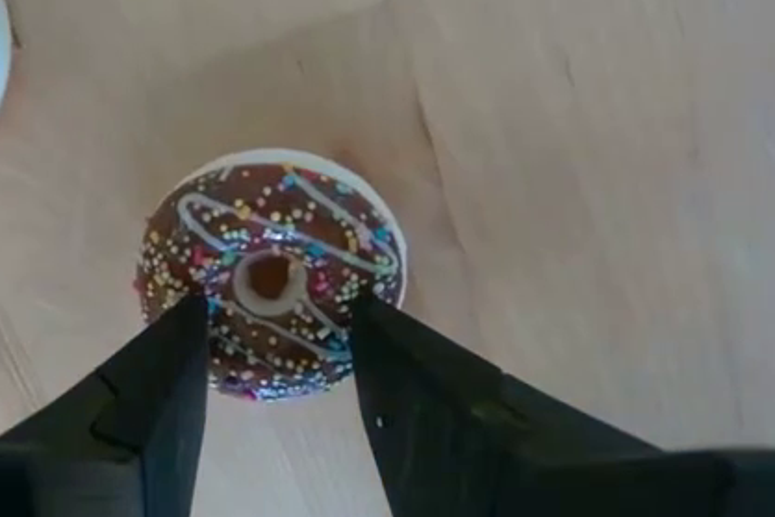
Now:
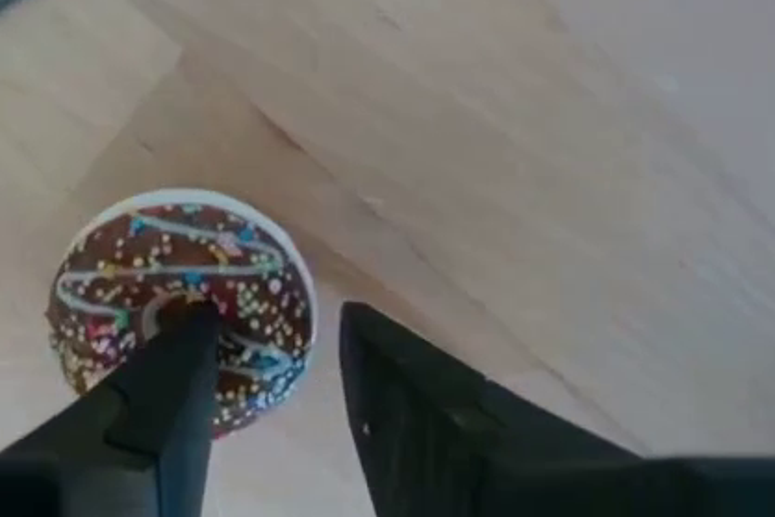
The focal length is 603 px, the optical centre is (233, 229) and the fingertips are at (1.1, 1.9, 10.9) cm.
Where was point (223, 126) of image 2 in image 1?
[378, 86]
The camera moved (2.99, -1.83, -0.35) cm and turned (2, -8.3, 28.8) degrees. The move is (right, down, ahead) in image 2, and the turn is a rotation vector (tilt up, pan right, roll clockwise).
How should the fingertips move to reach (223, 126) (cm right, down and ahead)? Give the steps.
Match in image 1: (378, 86)
Lens distortion: small
Corrected for the turn = (378, 86) rotated by (-2, 8.3, -28.8) degrees = (383, 27)
Shift in x = 383 − 223 = 160 px
Pixels from centre = 383 − 233 = 150 px
Depth = (focal length × move right − pixels from centre × move ahead) ÷ shift = (603 × 2.99 − 150 × (-0.35)) ÷ 160 = (1802.97 − (-52.5)) ÷ 160 = 1855.47 ÷ 160 = 11.6 cm
Right of the camera = (x − centre x) × depth ÷ focal length = (223 − 233) × 11.6 ÷ 603 = -0.2 cm
Down from the camera = (y − centre y) × depth ÷ focal length = (126 − 229) × 11.6 ÷ 603 = -2.0 cm
From the fingertips = (right, down, depth) − fingertips = (-0.2, -2.0, 11.6) − (1.1, 1.9, 10.9) = (-1.3, -3.9, 0.7) cm
Would closing now pinch that exact spot? no
